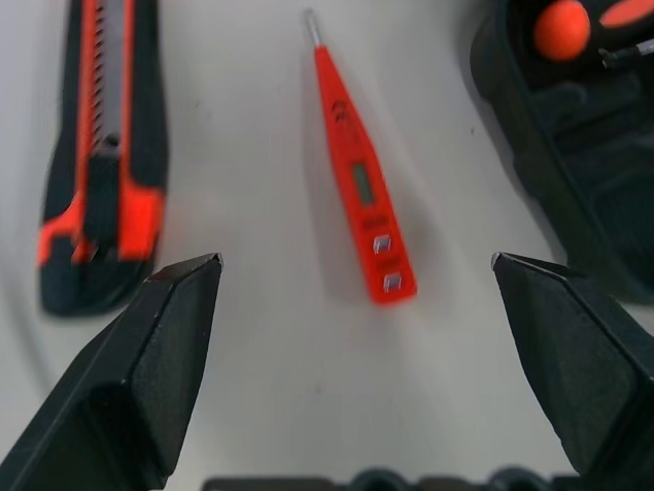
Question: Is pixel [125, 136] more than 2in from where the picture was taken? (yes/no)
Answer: yes

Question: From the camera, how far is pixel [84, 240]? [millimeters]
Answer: 139

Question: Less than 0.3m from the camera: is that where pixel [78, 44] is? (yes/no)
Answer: yes

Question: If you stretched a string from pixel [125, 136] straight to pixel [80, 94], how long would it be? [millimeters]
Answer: 26

